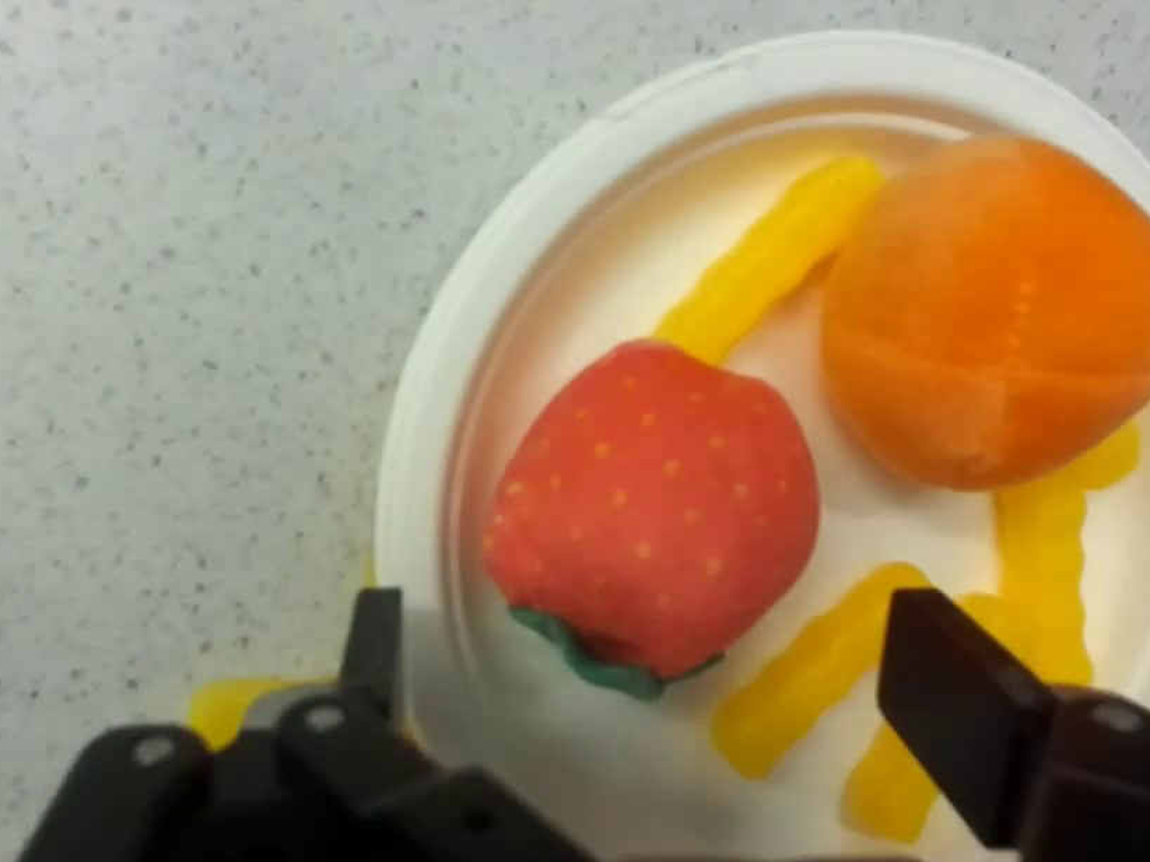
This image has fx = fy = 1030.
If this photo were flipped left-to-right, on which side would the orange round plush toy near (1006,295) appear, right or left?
left
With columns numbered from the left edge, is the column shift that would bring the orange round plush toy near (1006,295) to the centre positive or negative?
negative
